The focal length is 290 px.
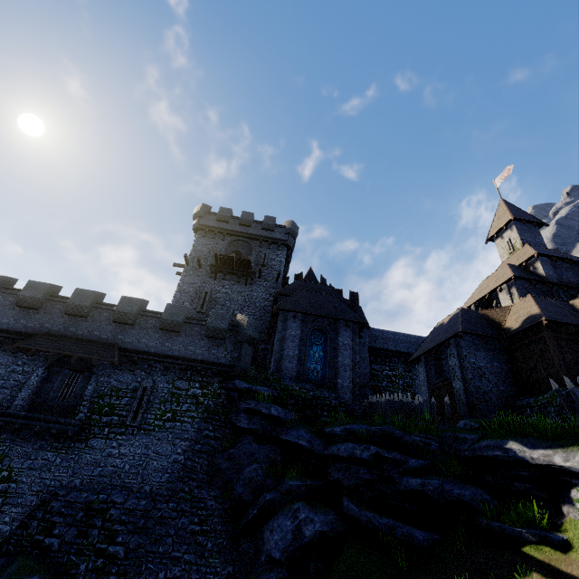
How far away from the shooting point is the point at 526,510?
976 cm

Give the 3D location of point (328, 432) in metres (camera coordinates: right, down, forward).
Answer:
(2.06, 7.52, 15.18)

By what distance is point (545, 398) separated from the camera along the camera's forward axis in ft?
50.8

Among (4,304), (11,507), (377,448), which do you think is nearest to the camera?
(377,448)

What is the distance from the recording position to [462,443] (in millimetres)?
12320

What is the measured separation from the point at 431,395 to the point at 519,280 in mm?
11916

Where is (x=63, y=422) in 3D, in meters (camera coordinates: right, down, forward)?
(-12.26, 7.20, 15.73)

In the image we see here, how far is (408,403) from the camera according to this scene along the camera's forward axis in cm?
1716

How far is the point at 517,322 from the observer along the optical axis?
18.8 metres

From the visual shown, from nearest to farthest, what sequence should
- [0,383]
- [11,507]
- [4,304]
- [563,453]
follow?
[563,453] < [11,507] < [0,383] < [4,304]

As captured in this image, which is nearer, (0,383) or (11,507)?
(11,507)

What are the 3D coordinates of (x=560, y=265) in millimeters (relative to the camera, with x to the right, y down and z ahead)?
(23340, -2065, 24938)

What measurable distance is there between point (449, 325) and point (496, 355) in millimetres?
3618

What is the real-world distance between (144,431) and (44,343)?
8.03 metres

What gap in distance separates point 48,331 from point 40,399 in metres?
3.99

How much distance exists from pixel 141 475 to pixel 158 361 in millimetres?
6113

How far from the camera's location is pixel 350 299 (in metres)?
32.6

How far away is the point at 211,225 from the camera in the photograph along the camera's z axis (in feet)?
103

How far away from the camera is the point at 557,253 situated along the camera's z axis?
1032 inches

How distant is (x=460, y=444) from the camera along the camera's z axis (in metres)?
12.3

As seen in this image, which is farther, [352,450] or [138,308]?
[138,308]

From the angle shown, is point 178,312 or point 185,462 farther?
point 178,312

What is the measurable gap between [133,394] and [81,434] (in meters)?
3.04
